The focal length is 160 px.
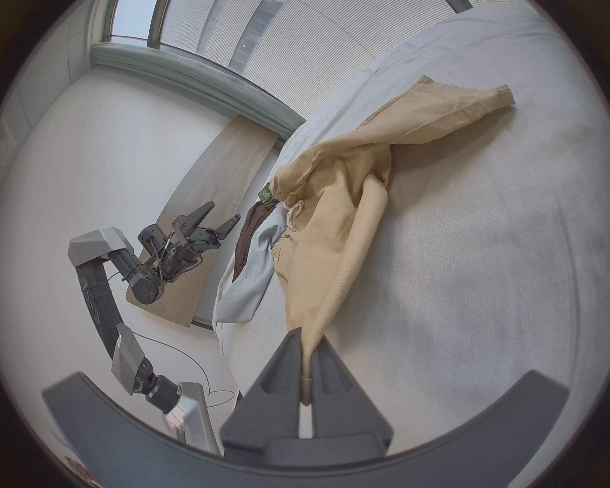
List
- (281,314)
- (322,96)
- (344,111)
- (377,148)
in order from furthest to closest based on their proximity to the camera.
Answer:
(322,96) → (344,111) → (281,314) → (377,148)

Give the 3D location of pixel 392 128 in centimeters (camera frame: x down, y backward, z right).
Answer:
(-11.3, -12.8, 8.6)

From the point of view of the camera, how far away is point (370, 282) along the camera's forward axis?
0.170m

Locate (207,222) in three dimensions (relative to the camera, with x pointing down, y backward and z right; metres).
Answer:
(-0.126, -0.860, -0.556)

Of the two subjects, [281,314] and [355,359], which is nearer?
[355,359]

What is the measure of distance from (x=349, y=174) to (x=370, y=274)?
0.119 metres

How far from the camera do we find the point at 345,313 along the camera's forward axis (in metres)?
0.178

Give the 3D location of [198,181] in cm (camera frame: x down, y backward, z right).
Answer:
(-38.3, -86.2, -64.8)

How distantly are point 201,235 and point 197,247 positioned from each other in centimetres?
2.4

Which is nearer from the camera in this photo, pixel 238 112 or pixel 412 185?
pixel 412 185

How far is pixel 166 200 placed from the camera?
2.629ft

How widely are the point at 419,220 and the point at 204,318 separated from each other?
1051mm

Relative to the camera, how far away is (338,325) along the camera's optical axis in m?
0.177

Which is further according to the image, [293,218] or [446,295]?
[293,218]

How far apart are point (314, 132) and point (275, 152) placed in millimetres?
754

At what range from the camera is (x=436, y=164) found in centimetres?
14.5

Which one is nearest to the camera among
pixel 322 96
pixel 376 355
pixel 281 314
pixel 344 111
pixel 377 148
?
pixel 376 355

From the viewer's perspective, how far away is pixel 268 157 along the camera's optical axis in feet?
4.068

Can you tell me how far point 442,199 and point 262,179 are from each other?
48.09 inches

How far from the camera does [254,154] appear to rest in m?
1.083

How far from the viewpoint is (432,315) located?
0.105 m

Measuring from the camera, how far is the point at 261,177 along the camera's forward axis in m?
1.173

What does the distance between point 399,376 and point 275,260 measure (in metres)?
0.295
